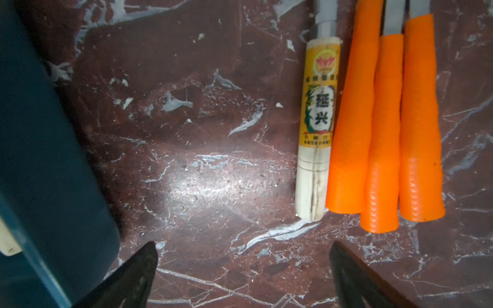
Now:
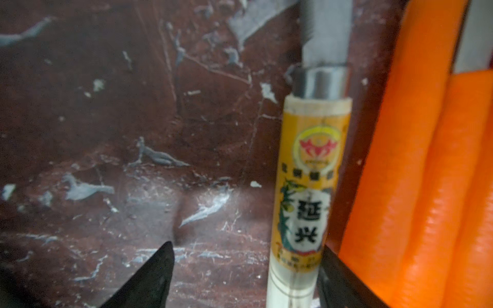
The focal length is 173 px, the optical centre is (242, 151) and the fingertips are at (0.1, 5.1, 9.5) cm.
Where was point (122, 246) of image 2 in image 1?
[186, 151]
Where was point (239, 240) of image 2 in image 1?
[265, 150]
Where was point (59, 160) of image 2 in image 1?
[165, 81]
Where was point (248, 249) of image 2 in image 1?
[270, 159]
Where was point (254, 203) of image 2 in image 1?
[277, 119]
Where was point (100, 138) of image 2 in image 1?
[193, 68]
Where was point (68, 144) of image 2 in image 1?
[174, 71]
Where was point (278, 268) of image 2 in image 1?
[304, 152]
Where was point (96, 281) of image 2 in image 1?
[160, 183]
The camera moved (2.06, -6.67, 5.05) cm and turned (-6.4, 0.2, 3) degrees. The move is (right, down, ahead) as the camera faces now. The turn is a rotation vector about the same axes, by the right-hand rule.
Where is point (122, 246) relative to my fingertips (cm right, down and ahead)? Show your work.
Same point in image 1: (186, 151)
Lens distortion: small
With the camera's turn undone = (186, 151) rotated by (6.4, -0.2, -3) degrees = (185, 135)
Shift in y = 135 - 246 = -111 px
Pixels from centre = 135 - 151 = -16 px
Depth = (focal length · move down - pixels from centre · move ahead) / shift = (173 · (-6.67) - (-16) · 5.05) / (-111) = (-1153.91 - (-80.8)) / (-111) = -1073.11 / (-111) = 9.7 cm
Right of the camera ≈ -6.7 cm
Down from the camera ≈ 4.9 cm
Offset = (right, down, depth) - fingertips = (-6.7, 4.9, 9.7) - (0.1, 5.1, 9.5) = (-6.8, -0.2, 0.2) cm
If I closed now, would that point be between the fingertips? no
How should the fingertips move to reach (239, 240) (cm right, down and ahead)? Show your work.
Same point in image 1: (265, 150)
Lens distortion: small
With the camera's turn undone = (265, 150) rotated by (6.4, -0.2, -3) degrees = (264, 129)
Shift in y = 129 - 240 = -111 px
Pixels from centre = 129 - 151 = -22 px
Depth = (focal length · move down - pixels from centre · move ahead) / shift = (173 · (-6.67) - (-22) · 5.05) / (-111) = (-1153.91 - (-111.1)) / (-111) = -1042.81 / (-111) = 9.4 cm
Right of the camera ≈ -0.2 cm
Down from the camera ≈ 4.5 cm
Offset = (right, down, depth) - fingertips = (-0.2, 4.5, 9.4) - (0.1, 5.1, 9.5) = (-0.3, -0.6, -0.1) cm
If I closed now, would that point be between the fingertips? yes
